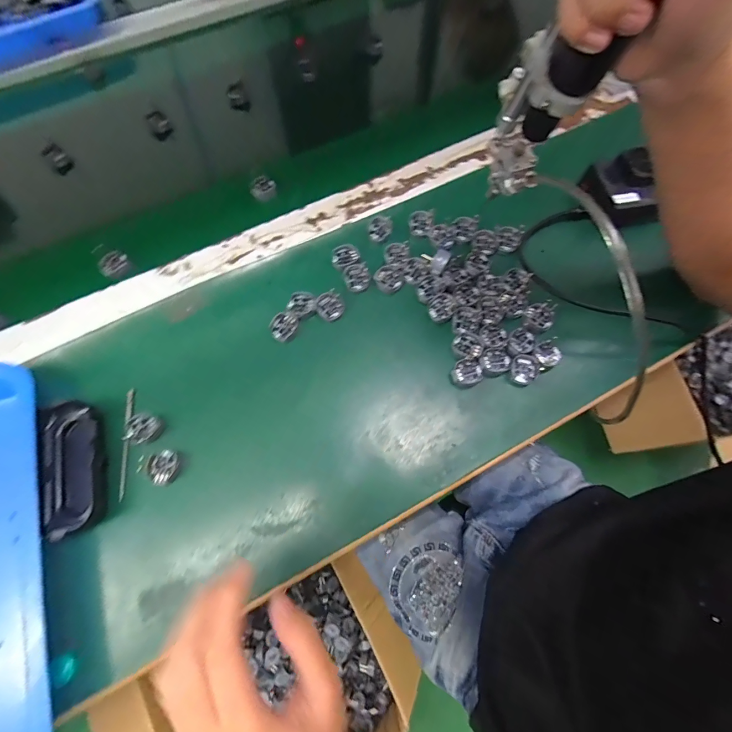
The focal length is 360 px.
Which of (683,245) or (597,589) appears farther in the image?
(597,589)

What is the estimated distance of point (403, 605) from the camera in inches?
17.16

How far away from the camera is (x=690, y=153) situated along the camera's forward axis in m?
0.232

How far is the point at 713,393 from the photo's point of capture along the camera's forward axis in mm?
979

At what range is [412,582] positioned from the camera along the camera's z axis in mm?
442

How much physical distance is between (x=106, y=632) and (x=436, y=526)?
356mm

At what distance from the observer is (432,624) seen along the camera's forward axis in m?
0.421

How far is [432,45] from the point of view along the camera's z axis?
32.33 inches

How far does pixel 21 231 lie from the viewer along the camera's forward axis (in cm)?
85.9

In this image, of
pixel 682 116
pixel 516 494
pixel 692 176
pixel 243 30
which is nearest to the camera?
pixel 682 116

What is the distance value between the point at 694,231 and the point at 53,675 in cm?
59.2

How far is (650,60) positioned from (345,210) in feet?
0.951

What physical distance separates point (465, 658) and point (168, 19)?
0.965 meters

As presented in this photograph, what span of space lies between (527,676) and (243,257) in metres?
0.509

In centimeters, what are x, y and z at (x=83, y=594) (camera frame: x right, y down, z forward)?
(-22.8, 18.4, 29.2)

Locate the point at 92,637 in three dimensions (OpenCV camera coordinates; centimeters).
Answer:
(-21.6, 21.4, 28.5)

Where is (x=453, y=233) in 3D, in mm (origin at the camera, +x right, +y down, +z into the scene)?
(97, -146, 401)

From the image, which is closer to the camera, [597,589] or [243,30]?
[597,589]

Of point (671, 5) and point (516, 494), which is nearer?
point (671, 5)

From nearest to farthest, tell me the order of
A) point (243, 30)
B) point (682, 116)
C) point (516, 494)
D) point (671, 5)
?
point (671, 5)
point (682, 116)
point (516, 494)
point (243, 30)

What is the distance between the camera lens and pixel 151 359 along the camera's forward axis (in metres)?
0.363

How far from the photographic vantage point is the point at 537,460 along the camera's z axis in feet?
1.593

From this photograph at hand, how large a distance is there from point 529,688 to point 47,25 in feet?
3.297
